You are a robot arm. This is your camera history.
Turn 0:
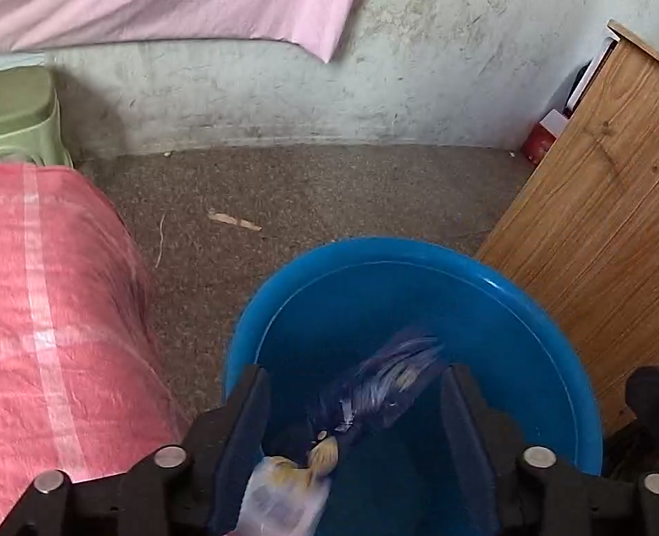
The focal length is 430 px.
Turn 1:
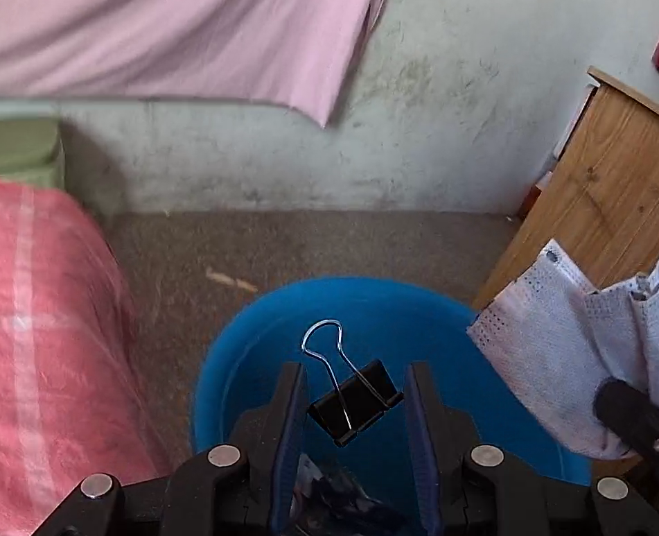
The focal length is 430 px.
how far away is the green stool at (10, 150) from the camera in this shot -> 23.0 inches
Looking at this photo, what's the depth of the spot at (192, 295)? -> 35.2 inches
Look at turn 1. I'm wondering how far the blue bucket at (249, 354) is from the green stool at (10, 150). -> 26.3 inches
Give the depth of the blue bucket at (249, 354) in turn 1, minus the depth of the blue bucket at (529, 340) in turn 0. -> -2.2 inches
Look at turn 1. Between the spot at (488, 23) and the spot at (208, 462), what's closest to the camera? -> the spot at (208, 462)
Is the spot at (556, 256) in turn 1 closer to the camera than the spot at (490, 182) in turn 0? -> yes
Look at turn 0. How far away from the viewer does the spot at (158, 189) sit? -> 37.2 inches
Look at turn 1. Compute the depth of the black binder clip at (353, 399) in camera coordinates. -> 4.3 inches
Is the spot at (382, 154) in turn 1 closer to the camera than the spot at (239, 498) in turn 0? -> no
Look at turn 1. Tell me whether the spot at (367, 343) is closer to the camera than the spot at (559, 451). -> no
